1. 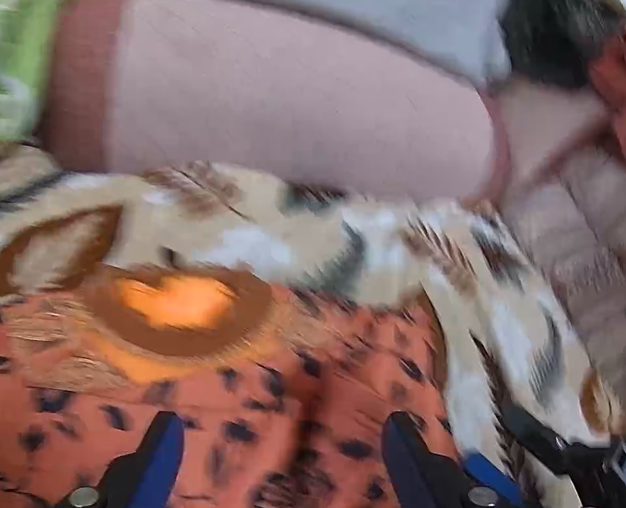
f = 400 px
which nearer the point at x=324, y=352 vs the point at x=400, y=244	The point at x=324, y=352
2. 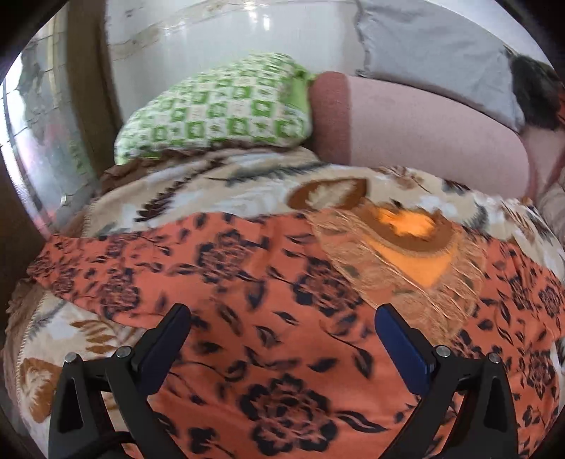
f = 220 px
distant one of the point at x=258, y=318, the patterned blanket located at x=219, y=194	The patterned blanket located at x=219, y=194
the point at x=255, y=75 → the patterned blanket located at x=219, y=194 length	296 mm
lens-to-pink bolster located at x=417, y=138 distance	387 mm
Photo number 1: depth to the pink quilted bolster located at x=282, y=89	507 mm
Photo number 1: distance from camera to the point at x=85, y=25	393 mm
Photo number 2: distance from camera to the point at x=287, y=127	371 mm
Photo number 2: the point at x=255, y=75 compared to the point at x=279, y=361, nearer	The point at x=279, y=361
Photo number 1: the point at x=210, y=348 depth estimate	285 mm
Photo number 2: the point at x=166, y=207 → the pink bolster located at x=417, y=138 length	547 mm
